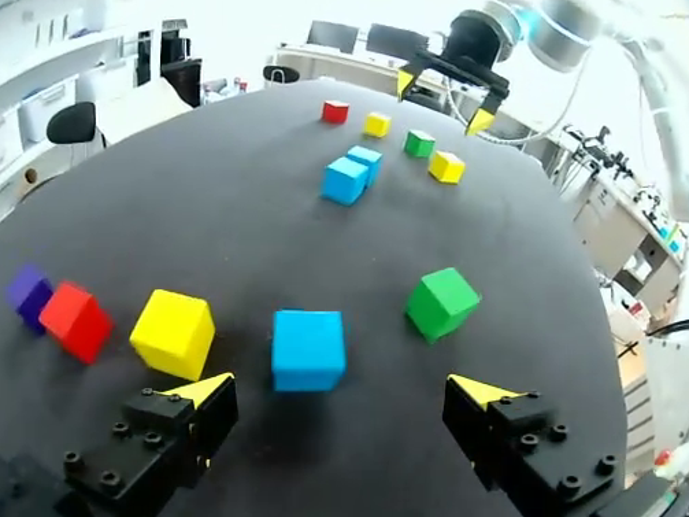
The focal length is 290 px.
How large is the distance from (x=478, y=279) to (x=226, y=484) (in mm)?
227

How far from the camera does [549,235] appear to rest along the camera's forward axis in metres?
0.33

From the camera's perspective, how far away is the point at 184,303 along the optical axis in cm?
12.0

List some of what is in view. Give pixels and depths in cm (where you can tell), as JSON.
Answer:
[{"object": "green cube", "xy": [443, 301], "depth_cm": 15.5}, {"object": "purple cube", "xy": [29, 292]}, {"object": "yellow cube", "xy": [173, 331], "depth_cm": 10.9}, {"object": "red cube", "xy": [74, 321]}]

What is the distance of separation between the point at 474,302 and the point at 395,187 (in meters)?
0.18

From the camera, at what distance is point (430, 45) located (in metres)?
2.25

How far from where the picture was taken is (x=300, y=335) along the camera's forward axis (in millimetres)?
122

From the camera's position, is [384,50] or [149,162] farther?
[384,50]

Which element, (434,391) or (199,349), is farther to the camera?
(434,391)

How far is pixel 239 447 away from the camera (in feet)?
0.34

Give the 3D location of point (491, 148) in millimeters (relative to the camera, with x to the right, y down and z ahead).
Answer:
(336, -256, 570)

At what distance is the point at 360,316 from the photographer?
173 mm

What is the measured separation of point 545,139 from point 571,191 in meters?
0.64

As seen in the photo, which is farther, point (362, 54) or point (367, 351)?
point (362, 54)

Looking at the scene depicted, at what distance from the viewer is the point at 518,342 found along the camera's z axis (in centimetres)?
18.1

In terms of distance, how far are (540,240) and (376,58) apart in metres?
2.94

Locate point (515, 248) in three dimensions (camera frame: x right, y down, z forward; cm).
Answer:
(18.7, -1.3, 27.5)

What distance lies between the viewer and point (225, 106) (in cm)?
42.8
